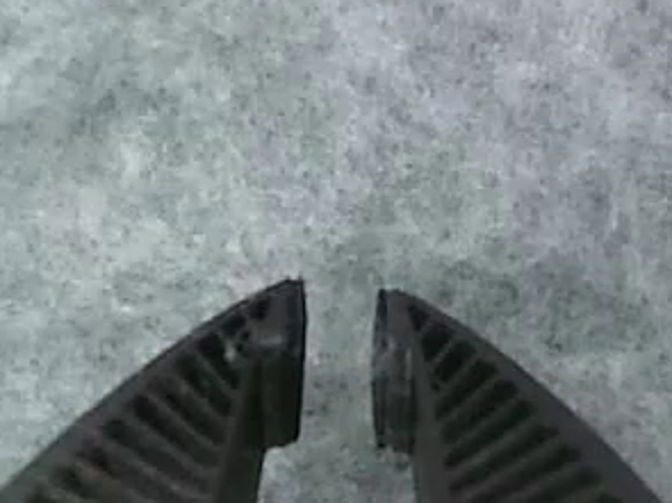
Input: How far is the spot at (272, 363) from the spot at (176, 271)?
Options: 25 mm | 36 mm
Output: 36 mm
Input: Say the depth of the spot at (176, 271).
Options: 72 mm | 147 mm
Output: 147 mm
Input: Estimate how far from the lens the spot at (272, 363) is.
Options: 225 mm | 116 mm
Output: 116 mm
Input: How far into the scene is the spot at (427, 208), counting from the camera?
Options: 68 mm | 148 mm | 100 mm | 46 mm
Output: 148 mm
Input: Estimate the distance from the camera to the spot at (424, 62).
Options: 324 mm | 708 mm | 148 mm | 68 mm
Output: 148 mm
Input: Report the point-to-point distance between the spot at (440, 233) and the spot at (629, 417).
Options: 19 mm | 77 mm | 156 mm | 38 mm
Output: 38 mm
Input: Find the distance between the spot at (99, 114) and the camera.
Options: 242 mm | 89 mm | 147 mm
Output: 147 mm
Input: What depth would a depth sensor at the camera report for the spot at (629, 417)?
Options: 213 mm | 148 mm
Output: 148 mm
